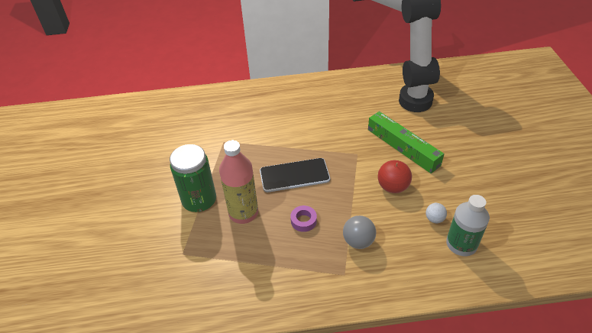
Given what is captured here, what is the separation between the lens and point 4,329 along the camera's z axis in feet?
3.049

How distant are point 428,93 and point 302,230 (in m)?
0.522

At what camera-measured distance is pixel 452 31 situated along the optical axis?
268.4 centimetres

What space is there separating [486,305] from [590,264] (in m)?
0.236

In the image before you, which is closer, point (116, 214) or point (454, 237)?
point (454, 237)

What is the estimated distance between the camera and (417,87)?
4.139ft

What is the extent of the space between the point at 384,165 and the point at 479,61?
563 millimetres

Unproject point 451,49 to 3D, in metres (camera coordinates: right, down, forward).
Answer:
(0.801, -0.603, 2.575)

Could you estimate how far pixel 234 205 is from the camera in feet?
3.385

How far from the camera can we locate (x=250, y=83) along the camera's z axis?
1408mm

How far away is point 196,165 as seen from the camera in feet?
3.293

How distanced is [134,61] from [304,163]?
1.752 meters

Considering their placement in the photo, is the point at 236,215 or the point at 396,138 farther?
the point at 396,138

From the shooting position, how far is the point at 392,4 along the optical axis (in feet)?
4.104

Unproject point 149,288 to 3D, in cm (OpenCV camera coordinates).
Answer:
(-28.9, 24.0, 97.9)

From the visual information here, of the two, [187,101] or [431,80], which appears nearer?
[431,80]

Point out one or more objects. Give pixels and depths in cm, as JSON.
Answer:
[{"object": "bottle", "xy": [238, 184], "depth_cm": 98.3}, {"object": "jar", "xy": [192, 177], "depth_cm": 101.4}, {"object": "ball", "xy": [436, 212], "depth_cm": 103.4}]

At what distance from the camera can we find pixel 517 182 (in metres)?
1.131
